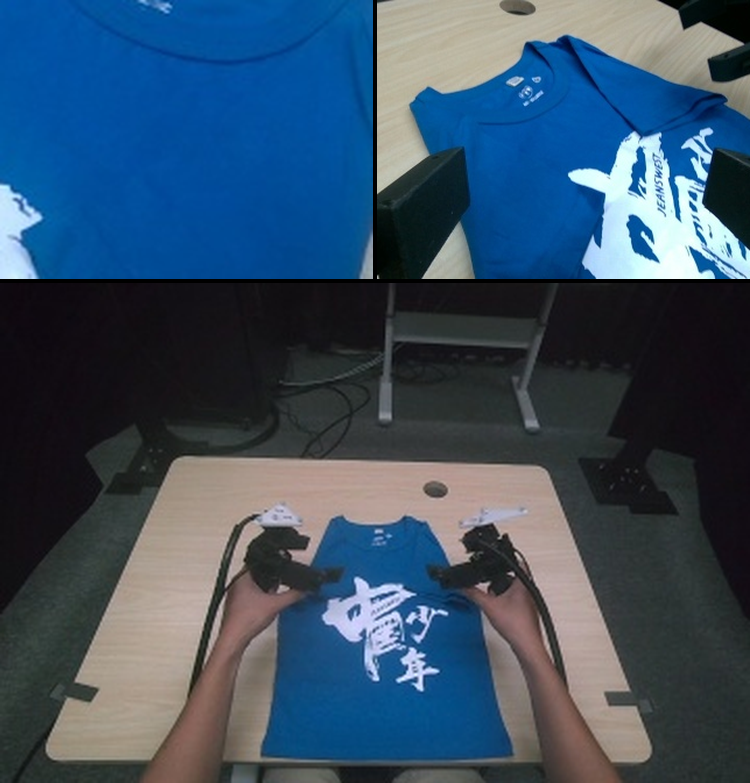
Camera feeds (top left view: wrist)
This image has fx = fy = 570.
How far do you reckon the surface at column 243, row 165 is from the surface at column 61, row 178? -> 5.7 cm
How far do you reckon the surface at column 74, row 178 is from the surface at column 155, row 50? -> 5.6 cm
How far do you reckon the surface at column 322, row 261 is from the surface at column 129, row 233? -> 5.6 cm
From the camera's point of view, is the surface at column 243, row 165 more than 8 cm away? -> yep
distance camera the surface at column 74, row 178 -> 17.8 cm
